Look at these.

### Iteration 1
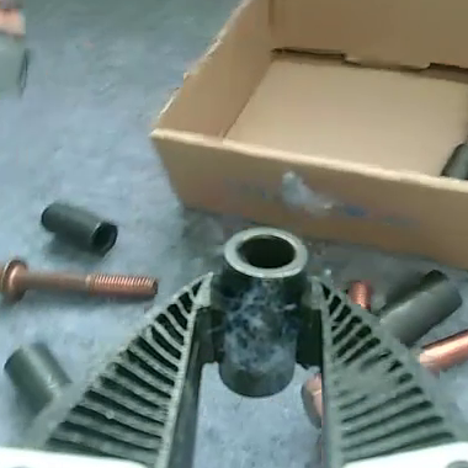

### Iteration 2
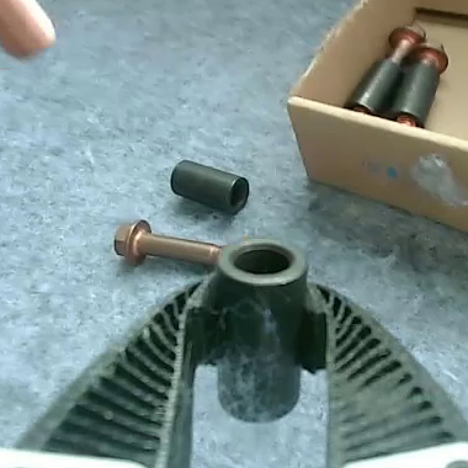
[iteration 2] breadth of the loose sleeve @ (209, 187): 1.7 cm.
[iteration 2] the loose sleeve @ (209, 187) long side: 3.8 cm.
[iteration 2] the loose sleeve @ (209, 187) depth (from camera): 25.4 cm.
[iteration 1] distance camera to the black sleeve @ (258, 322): 10.9 cm.
